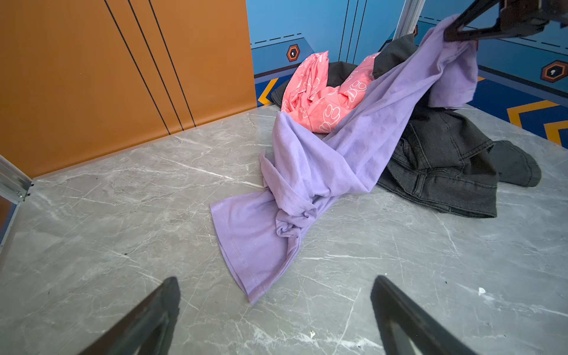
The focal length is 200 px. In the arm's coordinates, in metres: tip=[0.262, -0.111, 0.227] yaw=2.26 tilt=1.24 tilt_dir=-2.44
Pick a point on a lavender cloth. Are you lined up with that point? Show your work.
Lavender cloth: at (314, 170)
Where the gripper would land if lowered vertically: (282, 346)
Gap right in the image: about 0.059 m
Gap up in the image: about 0.204 m
Image right, in the arm's axes = (cos(yaw), sin(yaw)) = (cos(2.26), sin(2.26)) = (-0.636, 0.772)
Image up, in the arm's axes = (-sin(yaw), cos(yaw)) = (-0.772, -0.636)
Move = gap right * image right + gap up * image up = 0.059 * (-0.636, 0.772) + 0.204 * (-0.772, -0.636) = (-0.195, -0.084) m
Goal = tip + move = (0.262, -0.111) + (-0.195, -0.084) = (0.067, -0.195) m
Length of the move = sqrt((-0.195)^2 + (-0.084)^2) = 0.212 m
Lined up (within 0.02 m)? 0.212 >= 0.02, so no
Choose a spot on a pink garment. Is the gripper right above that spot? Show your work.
Pink garment: at (316, 105)
Where the gripper would land if lowered vertically: (282, 346)
Gap right in the image: about 0.095 m
Gap up in the image: about 0.418 m
Image right, in the arm's axes = (cos(yaw), sin(yaw)) = (cos(2.26), sin(2.26)) = (-0.636, 0.772)
Image up, in the arm's axes = (-sin(yaw), cos(yaw)) = (-0.772, -0.636)
Move = gap right * image right + gap up * image up = 0.095 * (-0.636, 0.772) + 0.418 * (-0.772, -0.636) = (-0.383, -0.193) m
Goal = tip + move = (0.262, -0.111) + (-0.383, -0.193) = (-0.121, -0.304) m
Length of the move = sqrt((-0.383)^2 + (-0.193)^2) = 0.429 m
Lined up (within 0.02 m)? 0.429 >= 0.02, so no
